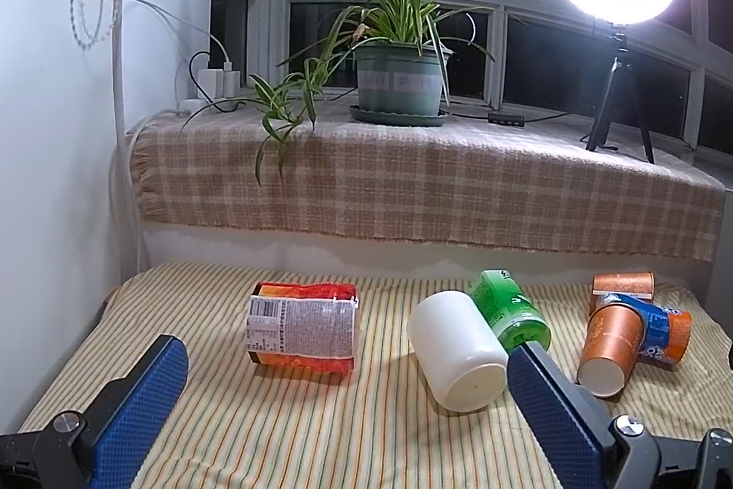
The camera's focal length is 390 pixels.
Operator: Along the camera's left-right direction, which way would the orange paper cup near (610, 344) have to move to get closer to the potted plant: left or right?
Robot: left
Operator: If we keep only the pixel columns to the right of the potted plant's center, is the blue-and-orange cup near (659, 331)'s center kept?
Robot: yes
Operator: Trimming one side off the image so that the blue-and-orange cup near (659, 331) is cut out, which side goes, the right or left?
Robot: right
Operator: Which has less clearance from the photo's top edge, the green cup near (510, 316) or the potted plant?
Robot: the potted plant
